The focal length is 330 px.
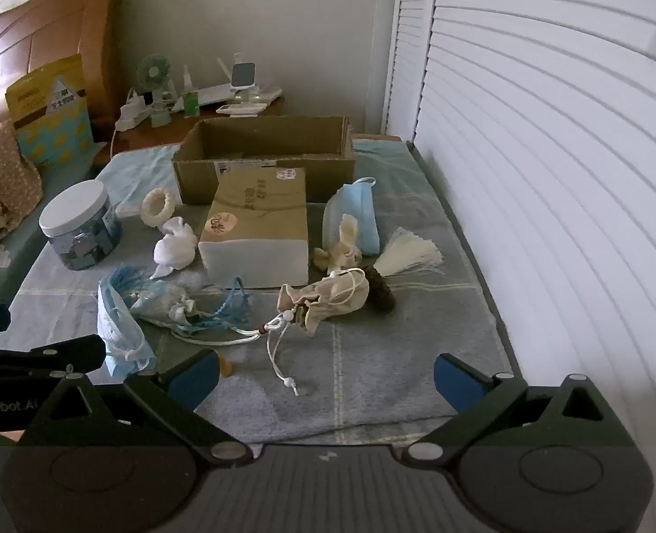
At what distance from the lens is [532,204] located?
9.76 inches

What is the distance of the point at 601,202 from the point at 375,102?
962 mm

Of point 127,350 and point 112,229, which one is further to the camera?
point 112,229

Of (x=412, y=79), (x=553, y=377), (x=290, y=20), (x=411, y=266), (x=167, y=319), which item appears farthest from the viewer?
(x=290, y=20)

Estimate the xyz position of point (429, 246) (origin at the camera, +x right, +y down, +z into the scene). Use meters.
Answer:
(0.105, -0.021, 0.336)

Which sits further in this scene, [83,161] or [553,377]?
[83,161]

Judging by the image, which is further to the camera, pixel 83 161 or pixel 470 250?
pixel 83 161

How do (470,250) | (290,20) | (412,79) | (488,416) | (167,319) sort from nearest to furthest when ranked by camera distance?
(488,416) → (167,319) → (470,250) → (412,79) → (290,20)

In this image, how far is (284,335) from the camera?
273 mm

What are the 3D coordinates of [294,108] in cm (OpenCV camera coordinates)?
(-11.0, -52.2, 101.6)

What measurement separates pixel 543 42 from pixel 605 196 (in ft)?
0.483

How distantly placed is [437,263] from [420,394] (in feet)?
0.494

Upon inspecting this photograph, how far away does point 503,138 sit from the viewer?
0.287m

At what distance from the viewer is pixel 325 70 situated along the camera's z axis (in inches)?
36.61

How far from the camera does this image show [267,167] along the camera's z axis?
14.03 inches

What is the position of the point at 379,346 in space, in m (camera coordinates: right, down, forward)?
(0.042, 0.066, 0.267)

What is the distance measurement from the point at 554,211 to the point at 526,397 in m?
0.207

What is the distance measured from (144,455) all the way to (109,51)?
1.104 meters

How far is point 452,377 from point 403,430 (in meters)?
0.126

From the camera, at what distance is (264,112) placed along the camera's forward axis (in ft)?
2.681

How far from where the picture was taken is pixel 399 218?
1.253 feet

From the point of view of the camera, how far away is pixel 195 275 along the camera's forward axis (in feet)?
1.046

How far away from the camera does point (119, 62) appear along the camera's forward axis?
30.09 inches
